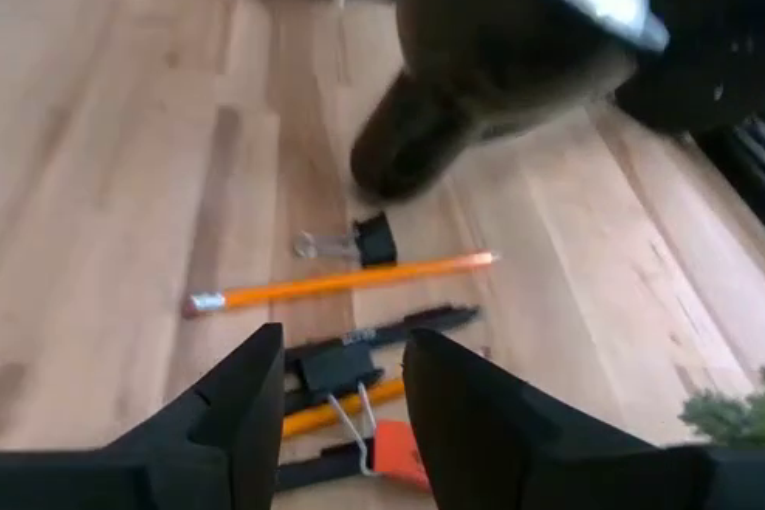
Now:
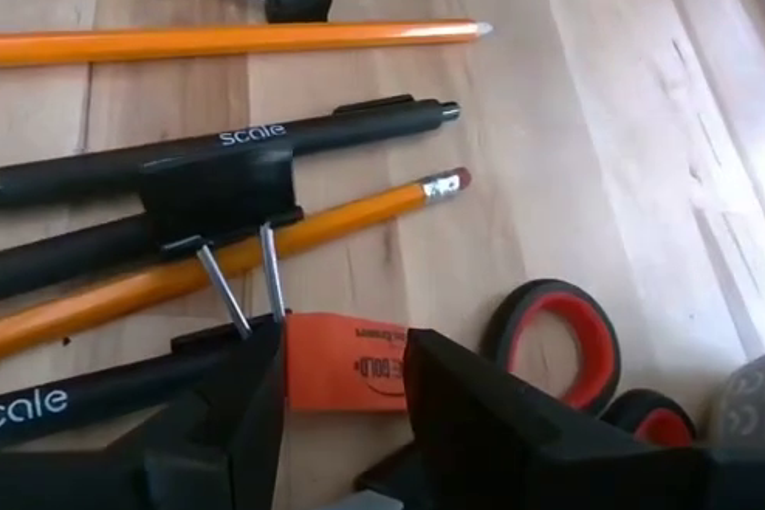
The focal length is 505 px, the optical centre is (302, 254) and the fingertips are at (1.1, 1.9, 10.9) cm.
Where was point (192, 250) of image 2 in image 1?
[325, 398]
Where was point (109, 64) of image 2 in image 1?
[279, 300]
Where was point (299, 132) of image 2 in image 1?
[384, 333]
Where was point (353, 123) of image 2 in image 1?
[414, 324]
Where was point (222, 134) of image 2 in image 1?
[341, 336]
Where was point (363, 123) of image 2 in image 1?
[420, 323]
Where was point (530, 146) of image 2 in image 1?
[536, 330]
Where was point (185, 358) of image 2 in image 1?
[327, 461]
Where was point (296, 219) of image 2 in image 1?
[376, 380]
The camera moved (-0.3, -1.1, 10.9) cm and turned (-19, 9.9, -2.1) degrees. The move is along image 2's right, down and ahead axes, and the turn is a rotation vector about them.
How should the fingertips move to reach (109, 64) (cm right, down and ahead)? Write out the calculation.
Match in image 1: (279, 300)
Lens distortion: small
Without the rotation = (279, 300) rotated by (19, -9.9, 2.1) degrees = (189, 126)
Parallax in x = 189 - 109 = 80 px
Pixels from centre = 189 - 302 = -113 px
Depth = (focal length * move right - pixels from centre * move ahead) / parallax = (505 * (-0.3) - (-113) * 10.9) / 80 = (-151.5 - (-1231.7)) / 80 = 1080.2 / 80 = 13.5 cm
Right of the camera = (x - centre x) * depth / focal length = (109 - 302) * 13.5 / 505 = -5.2 cm
Down from the camera = (y - centre y) * depth / focal length = (64 - 254) * 13.5 / 505 = -5.1 cm
Offset = (right, down, depth) - fingertips = (-5.2, -5.1, 13.5) - (1.1, 1.9, 10.9) = (-6.3, -7.0, 2.6) cm
Between the fingers? no
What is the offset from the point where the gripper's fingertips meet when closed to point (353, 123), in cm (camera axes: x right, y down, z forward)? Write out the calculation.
Match in image 1: (414, 324)
Lens distortion: small
Without the rotation = (414, 324) rotated by (19, -9.9, 2.1) degrees = (325, 157)
Parallax in y = 157 - 123 = 34 px
Pixels from centre = 157 - 254 = -97 px
Depth = (focal length * move down - pixels from centre * move ahead) / parallax = (505 * (-1.1) - (-97) * 10.9) / 34 = (-555.5 - (-1057.3)) / 34 = 501.8 / 34 = 14.8 cm
Right of the camera = (x - centre x) * depth / focal length = (353 - 302) * 14.8 / 505 = 1.5 cm
Down from the camera = (y - centre y) * depth / focal length = (123 - 254) * 14.8 / 505 = -3.8 cm
Offset = (right, down, depth) - fingertips = (1.5, -3.8, 14.8) - (1.1, 1.9, 10.9) = (0.4, -5.7, 3.9) cm
Between the fingers? no
